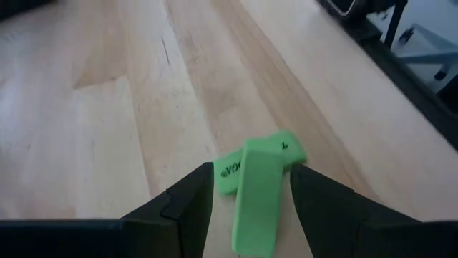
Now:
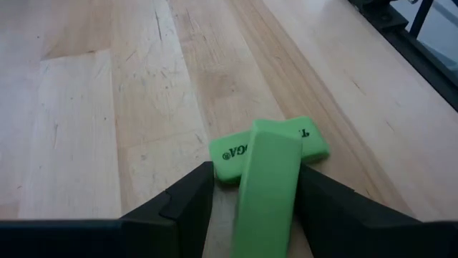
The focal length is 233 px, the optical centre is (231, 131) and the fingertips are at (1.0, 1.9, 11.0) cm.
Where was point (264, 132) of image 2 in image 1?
[252, 150]
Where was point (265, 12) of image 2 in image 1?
[256, 30]
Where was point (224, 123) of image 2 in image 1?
[227, 135]
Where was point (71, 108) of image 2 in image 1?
[103, 128]
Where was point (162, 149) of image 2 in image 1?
[179, 159]
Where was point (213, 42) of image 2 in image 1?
[214, 62]
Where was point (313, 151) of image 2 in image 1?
[292, 159]
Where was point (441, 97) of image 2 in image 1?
[410, 102]
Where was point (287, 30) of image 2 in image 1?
[276, 46]
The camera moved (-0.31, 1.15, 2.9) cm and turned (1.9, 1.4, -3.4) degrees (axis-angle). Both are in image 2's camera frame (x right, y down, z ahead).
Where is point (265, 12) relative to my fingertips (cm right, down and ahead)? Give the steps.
In image 1: (256, 30)
Lens distortion: small
With the camera's turn undone = (256, 30) rotated by (-1.9, -1.4, 3.4) degrees = (256, 41)
Parallax in y = 41 − 12 = 29 px
Pixels from centre = 41 − 131 = -90 px
Depth = (focal length × move down − pixels from centre × move ahead) ÷ parallax = (233 × 1.15 − (-90) × 2.9) ÷ 29 = (267.95 − (-261)) ÷ 29 = 528.95 ÷ 29 = 18.2 cm
Right of the camera = (x − centre x) × depth ÷ focal length = (265 − 231) × 18.2 ÷ 233 = 2.7 cm
Down from the camera = (y − centre y) × depth ÷ focal length = (12 − 131) × 18.2 ÷ 233 = -9.3 cm
From the fingertips = (right, down, depth) − fingertips = (2.7, -9.3, 18.2) − (1.0, 1.9, 11.0) = (1.7, -11.2, 7.2) cm
Between the fingers? no
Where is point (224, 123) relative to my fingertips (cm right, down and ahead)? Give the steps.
In image 1: (227, 135)
Lens distortion: small
With the camera's turn undone = (227, 135) rotated by (-1.9, -1.4, 3.4) degrees = (221, 142)
Parallax in y = 142 − 123 = 19 px
Pixels from centre = 142 − 131 = 11 px
Depth = (focal length × move down − pixels from centre × move ahead) ÷ parallax = (233 × 1.15 − 11 × 2.9) ÷ 19 = (267.95 − 31.9) ÷ 19 = 236.05 ÷ 19 = 12.4 cm
Right of the camera = (x − centre x) × depth ÷ focal length = (224 − 231) × 12.4 ÷ 233 = -0.4 cm
Down from the camera = (y − centre y) × depth ÷ focal length = (123 − 131) × 12.4 ÷ 233 = -0.4 cm
From the fingertips = (right, down, depth) − fingertips = (-0.4, -0.4, 12.4) − (1.0, 1.9, 11.0) = (-1.4, -2.3, 1.4) cm
Between the fingers? no
